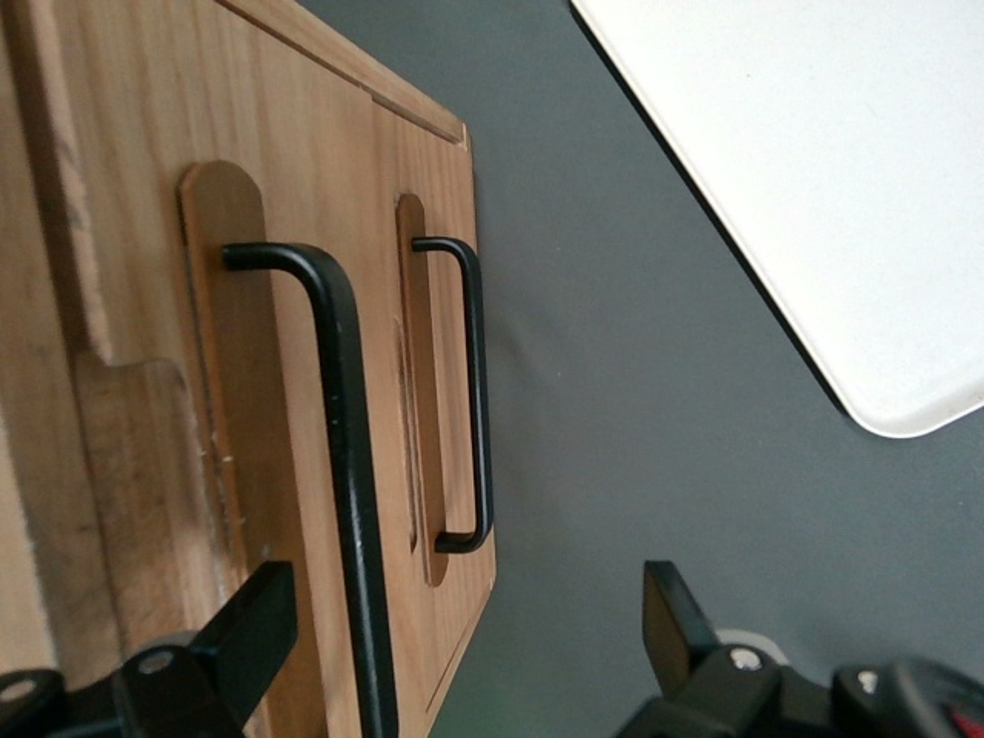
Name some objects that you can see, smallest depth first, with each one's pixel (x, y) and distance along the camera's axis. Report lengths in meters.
- wooden cabinet: [126, 521], 0.129 m
- white table: [838, 145], 0.358 m

